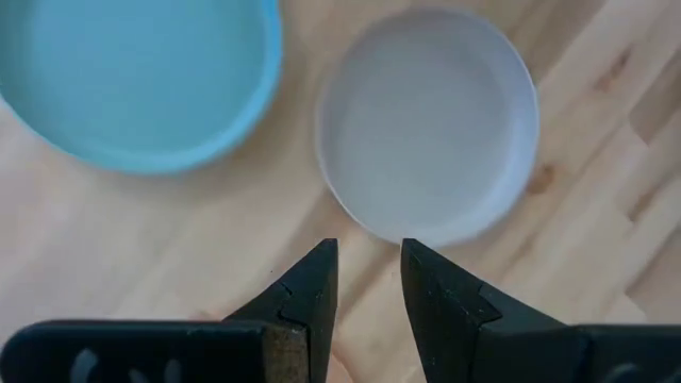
What distance separates the point at (x=105, y=181) from the camera?
=> approximately 24.8 cm
What's the camera depth reading for the point at (x=628, y=137)?
=> approximately 33.0 cm
Where along the depth axis is the point at (x=424, y=204), counting from the camera?
=> approximately 29.8 cm
Using depth, how far is the point at (x=424, y=204) from the point at (x=628, y=137)?
=> approximately 21.8 cm
What's the distance from my viewpoint to the point at (x=607, y=183)?
=> approximately 33.2 cm
Now find how far the point at (x=105, y=181) is from the point at (x=465, y=137).
=> approximately 28.5 cm
Estimate the distance between the camera and the point at (x=130, y=143).
=> approximately 24.5 cm
Estimate depth: the point at (x=289, y=82).
=> approximately 26.4 cm
